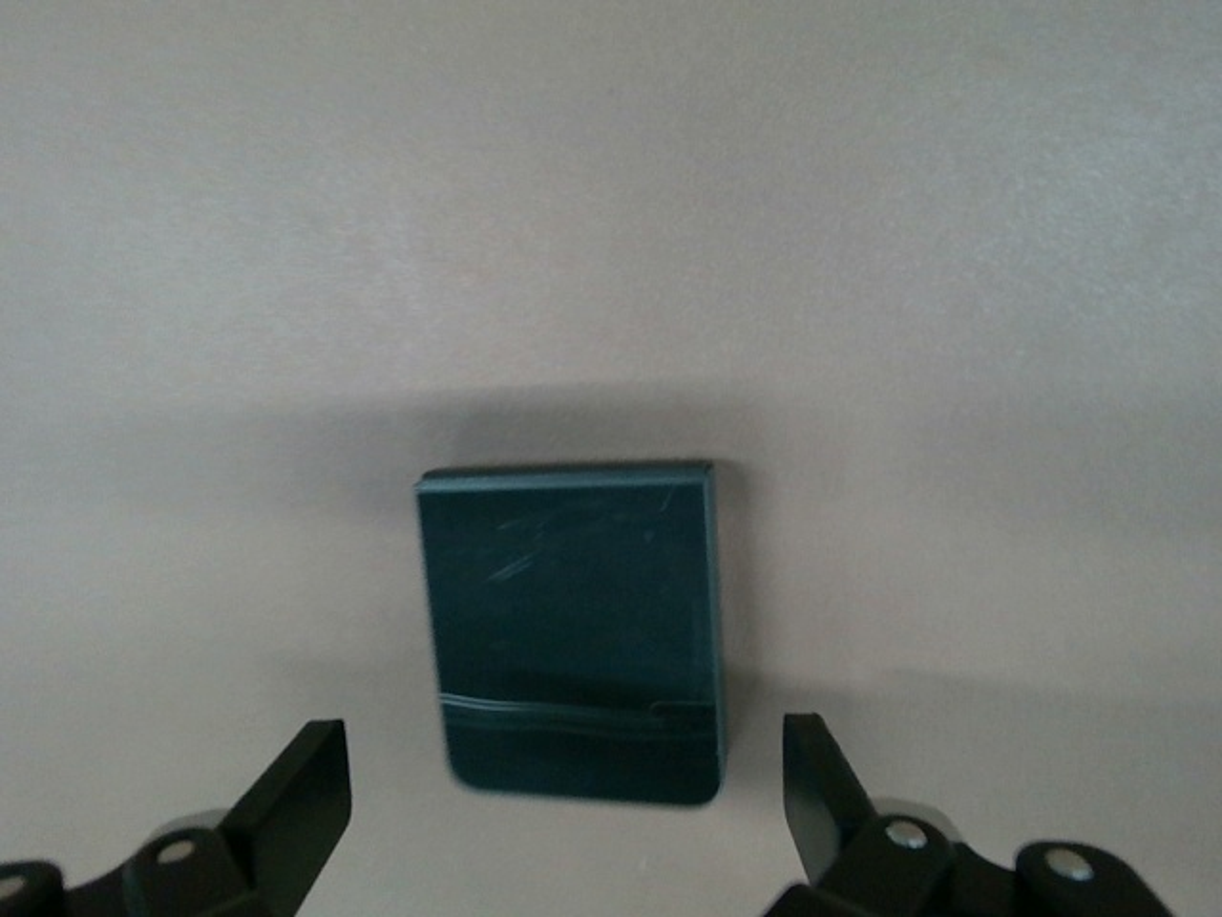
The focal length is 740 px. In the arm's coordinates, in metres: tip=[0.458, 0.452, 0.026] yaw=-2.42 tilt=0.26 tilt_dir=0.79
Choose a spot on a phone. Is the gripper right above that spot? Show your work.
Phone: at (571, 629)
Spot straight below the gripper: (578, 712)
Gap right in the picture ≈ -0.001 m
Gap up in the picture ≈ 0.021 m
Picture right, in the arm's axes = (cos(yaw), sin(yaw)) = (cos(-2.42), sin(-2.42)) = (-0.751, -0.661)
Picture up, in the arm's axes = (-sin(yaw), cos(yaw)) = (0.661, -0.751)
Move = gap right · picture right + gap up · picture up = -0.001 · (-0.751, -0.661) + 0.021 · (0.661, -0.751) = (0.015, -0.015) m
New position = tip + move = (0.458, 0.452) + (0.015, -0.015) = (0.473, 0.437) m
Length of the move = √(0.015² + (-0.015)²) = 0.021 m
Lined up (within 0.02 m)? 0.021 ≥ 0.02, so no
